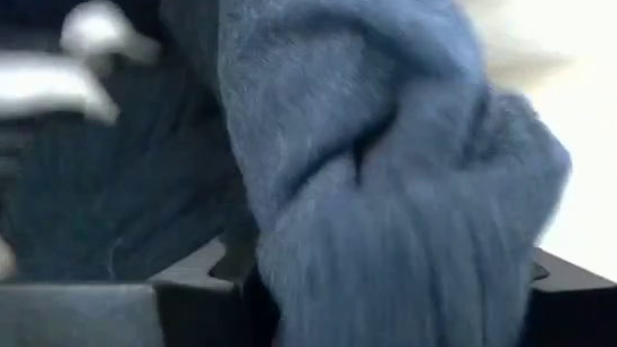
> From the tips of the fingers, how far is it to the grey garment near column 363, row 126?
Around 4.3 centimeters, I'd say.
